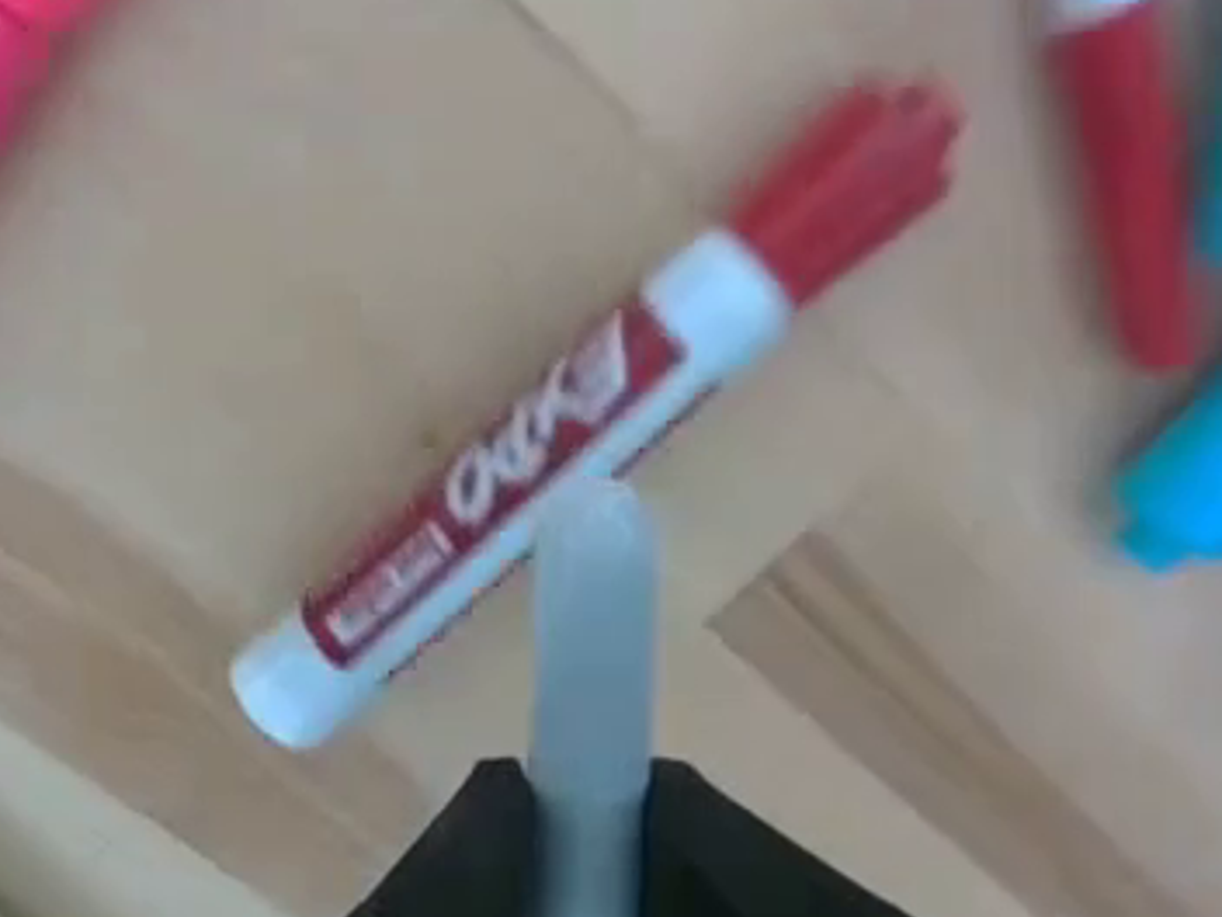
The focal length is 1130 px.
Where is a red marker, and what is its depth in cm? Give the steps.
Pixel: (584, 415)
Opposite edges: (262, 731), (942, 95)
Size in the image = √((942 - 262)² + (731 - 95)²) = 931 px
Actual size ≈ 12.2 cm
Depth = focal length × actual size / size in the image = 1130 × 12.2 / 931 = 14.8 cm
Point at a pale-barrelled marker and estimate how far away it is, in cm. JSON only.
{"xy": [584, 727], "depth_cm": 9.5}
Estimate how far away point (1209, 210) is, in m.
0.141
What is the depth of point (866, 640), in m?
0.177
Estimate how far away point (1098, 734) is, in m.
0.184
